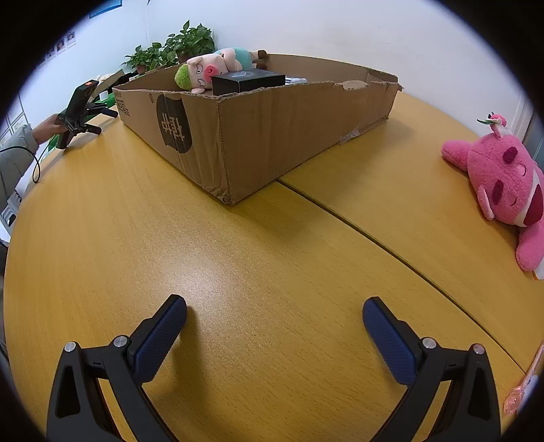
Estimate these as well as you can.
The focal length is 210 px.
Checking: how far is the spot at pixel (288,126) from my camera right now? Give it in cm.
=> 14.0
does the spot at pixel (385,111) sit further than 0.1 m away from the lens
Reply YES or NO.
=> YES.
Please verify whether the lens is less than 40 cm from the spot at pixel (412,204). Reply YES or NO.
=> YES.
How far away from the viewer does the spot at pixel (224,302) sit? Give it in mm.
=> 114
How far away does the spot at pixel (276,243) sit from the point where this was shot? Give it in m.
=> 0.138
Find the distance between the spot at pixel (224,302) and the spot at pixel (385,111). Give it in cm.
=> 35.5
